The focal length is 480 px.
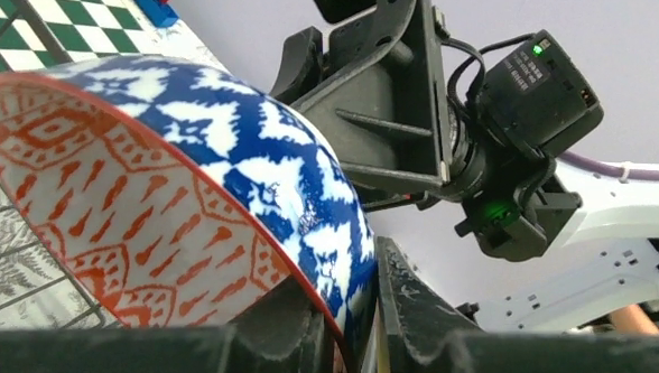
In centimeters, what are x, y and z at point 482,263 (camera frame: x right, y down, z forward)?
(28.1, 14.1, 86.2)

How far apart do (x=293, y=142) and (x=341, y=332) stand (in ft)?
0.133

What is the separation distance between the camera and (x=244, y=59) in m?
0.786

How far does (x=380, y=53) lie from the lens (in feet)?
0.664

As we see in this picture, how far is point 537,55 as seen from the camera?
0.266 metres

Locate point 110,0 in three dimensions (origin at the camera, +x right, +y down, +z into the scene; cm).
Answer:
(-27.5, -23.5, 62.4)

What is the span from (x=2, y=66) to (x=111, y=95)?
431 millimetres

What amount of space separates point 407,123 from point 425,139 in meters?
0.013

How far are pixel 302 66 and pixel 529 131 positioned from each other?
13.9 cm

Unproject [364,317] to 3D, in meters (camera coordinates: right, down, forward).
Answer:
(0.008, 0.030, 0.109)

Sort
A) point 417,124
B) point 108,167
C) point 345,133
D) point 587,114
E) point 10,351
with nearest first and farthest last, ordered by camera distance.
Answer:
point 10,351
point 108,167
point 345,133
point 417,124
point 587,114

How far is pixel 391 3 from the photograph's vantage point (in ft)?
0.738

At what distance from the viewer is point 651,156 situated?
2.361 ft

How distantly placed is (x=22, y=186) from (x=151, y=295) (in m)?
0.051

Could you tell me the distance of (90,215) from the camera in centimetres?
15.7

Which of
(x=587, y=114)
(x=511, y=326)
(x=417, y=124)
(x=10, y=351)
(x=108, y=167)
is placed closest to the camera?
(x=10, y=351)

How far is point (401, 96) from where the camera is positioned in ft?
0.716

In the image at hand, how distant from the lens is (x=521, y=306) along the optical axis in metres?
0.509

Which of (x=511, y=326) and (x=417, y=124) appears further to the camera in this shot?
(x=511, y=326)

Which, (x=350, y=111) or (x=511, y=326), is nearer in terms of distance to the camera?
(x=350, y=111)

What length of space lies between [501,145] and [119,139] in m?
0.230

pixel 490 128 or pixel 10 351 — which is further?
pixel 490 128

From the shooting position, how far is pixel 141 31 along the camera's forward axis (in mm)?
638
